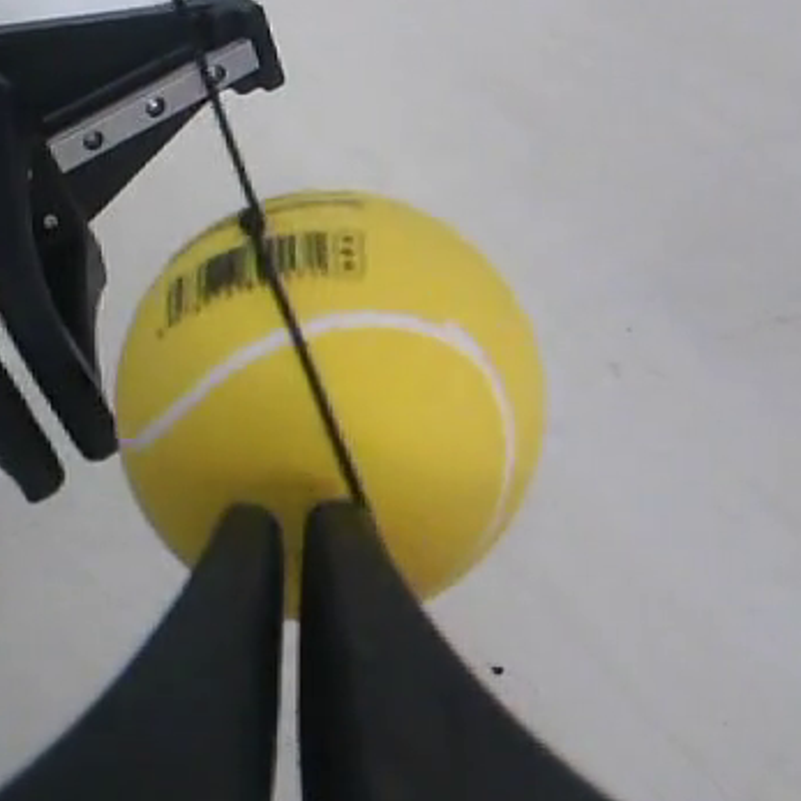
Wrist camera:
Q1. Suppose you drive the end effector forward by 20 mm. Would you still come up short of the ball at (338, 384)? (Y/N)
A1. N

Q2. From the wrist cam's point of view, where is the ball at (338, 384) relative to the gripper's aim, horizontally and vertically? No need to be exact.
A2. 5 mm to the right; 19 mm up

